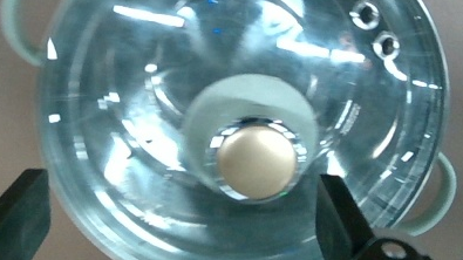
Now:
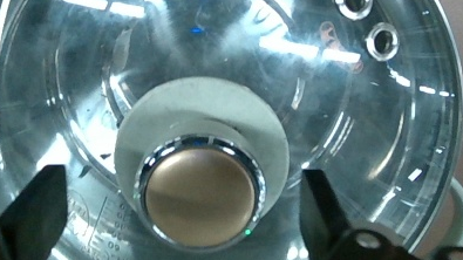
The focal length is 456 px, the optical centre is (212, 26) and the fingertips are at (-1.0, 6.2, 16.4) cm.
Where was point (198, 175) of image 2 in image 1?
[256, 145]
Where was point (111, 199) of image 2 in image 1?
[155, 178]
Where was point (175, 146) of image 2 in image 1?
[237, 126]
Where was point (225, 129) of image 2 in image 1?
[272, 113]
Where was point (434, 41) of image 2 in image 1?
[424, 42]
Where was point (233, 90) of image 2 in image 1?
[275, 83]
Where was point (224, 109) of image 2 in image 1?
[268, 97]
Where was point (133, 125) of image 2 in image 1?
[200, 112]
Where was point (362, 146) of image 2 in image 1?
[369, 127]
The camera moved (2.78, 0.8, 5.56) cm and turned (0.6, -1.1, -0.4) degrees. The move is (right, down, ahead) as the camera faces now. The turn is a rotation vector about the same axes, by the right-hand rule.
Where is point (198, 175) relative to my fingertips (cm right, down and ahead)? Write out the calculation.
Match in image 1: (256, 145)
Lens distortion: small
Without the rotation = (256, 145) rotated by (-0.6, 1.1, 0.4) degrees = (264, 151)
Shift in x = 264 − 198 = 66 px
Pixels from centre = 264 − 212 = 52 px
Depth = (focal length × move right − pixels from centre × move ahead) / shift = (456 × 2.78 − 52 × 5.56) / 66 = (1267.68 − 289.12) / 66 = 978.56 / 66 = 14.8 cm
Right of the camera = (x − centre x) × depth / focal length = (198 − 212) × 14.8 / 456 = -0.5 cm
Down from the camera = (y − centre y) × depth / focal length = (175 − 26) × 14.8 / 456 = 4.8 cm
From the fingertips = (right, down, depth) − fingertips = (-0.5, 4.8, 14.8) − (-1.0, 6.2, 16.4) = (0.5, -1.4, -1.6) cm
Between the fingers? maybe
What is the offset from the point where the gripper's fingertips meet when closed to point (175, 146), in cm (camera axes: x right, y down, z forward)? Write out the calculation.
Match in image 1: (237, 126)
Lens distortion: small
Without the rotation = (237, 126) rotated by (-0.6, 1.1, 0.4) degrees = (245, 131)
Shift in x = 245 − 175 = 70 px
Pixels from centre = 245 − 212 = 33 px
Depth = (focal length × move right − pixels from centre × move ahead) / shift = (456 × 2.78 − 33 × 5.56) / 70 = (1267.68 − 183.48) / 70 = 1084.2 / 70 = 15.5 cm
Right of the camera = (x − centre x) × depth / focal length = (175 − 212) × 15.5 / 456 = -1.3 cm
Down from the camera = (y − centre y) × depth / focal length = (146 − 26) × 15.5 / 456 = 4.1 cm
From the fingertips = (right, down, depth) − fingertips = (-1.3, 4.1, 15.5) − (-1.0, 6.2, 16.4) = (-0.3, -2.1, -0.9) cm
Between the fingers? no
